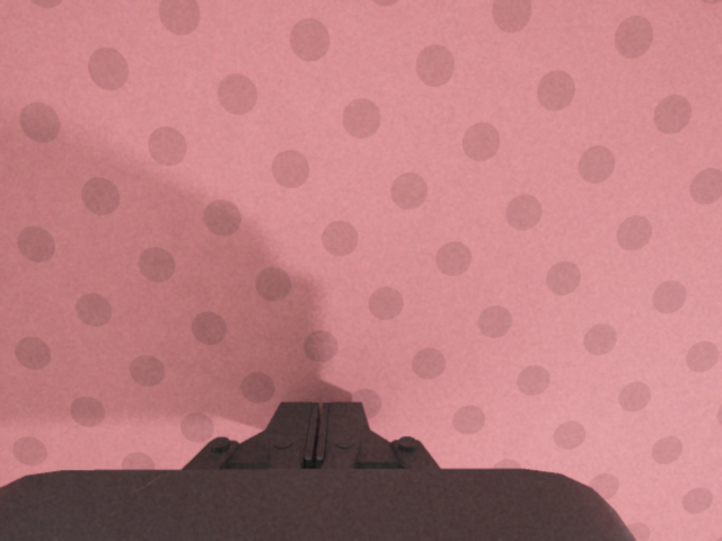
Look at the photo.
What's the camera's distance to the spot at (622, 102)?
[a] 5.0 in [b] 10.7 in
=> a
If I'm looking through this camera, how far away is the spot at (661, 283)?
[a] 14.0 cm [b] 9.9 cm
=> a
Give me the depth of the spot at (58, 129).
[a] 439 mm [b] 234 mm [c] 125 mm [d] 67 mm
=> c
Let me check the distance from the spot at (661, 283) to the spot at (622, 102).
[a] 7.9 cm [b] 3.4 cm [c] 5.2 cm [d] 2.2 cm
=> c
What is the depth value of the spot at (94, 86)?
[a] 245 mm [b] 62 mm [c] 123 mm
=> c
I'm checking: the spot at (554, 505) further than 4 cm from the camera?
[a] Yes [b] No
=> a
